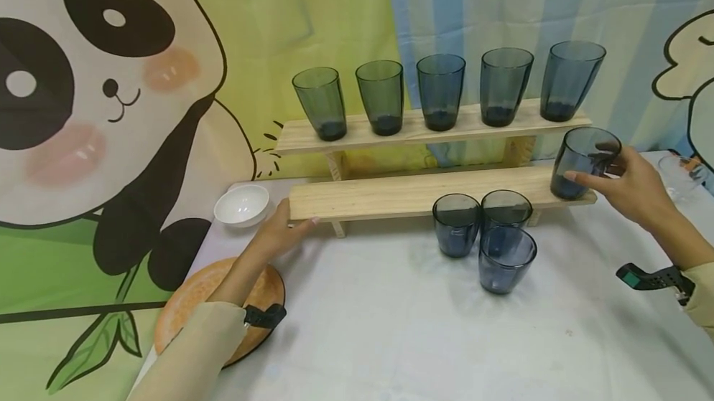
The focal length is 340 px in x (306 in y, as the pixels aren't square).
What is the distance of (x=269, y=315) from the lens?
488mm

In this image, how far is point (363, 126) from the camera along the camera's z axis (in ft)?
2.032

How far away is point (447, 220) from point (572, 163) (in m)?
0.207

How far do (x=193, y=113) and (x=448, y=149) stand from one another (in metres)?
0.518

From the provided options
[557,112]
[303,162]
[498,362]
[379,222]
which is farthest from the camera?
[303,162]

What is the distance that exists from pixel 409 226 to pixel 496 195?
0.626 ft

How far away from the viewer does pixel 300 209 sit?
635mm

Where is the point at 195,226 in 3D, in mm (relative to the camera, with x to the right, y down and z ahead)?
(-325, 59, 713)

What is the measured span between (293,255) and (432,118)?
1.254ft

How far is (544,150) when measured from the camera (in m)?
0.718

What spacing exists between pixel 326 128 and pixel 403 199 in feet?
0.639

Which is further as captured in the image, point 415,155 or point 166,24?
point 415,155

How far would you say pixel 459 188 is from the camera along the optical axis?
0.603 m

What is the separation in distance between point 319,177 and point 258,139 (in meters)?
0.169

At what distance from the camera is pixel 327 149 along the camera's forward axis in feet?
1.987

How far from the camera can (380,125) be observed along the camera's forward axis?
1.893 ft

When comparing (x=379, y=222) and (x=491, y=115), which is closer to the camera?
(x=491, y=115)

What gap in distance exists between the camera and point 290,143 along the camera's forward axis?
2.030ft

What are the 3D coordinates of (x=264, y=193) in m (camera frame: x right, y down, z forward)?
(-0.191, -0.018, 0.717)

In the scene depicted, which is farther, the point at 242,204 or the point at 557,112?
the point at 242,204

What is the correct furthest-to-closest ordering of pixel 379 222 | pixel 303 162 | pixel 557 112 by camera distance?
pixel 303 162
pixel 379 222
pixel 557 112

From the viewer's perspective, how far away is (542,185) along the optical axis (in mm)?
567

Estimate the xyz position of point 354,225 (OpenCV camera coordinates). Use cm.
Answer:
(-0.5, 5.5, 67.9)
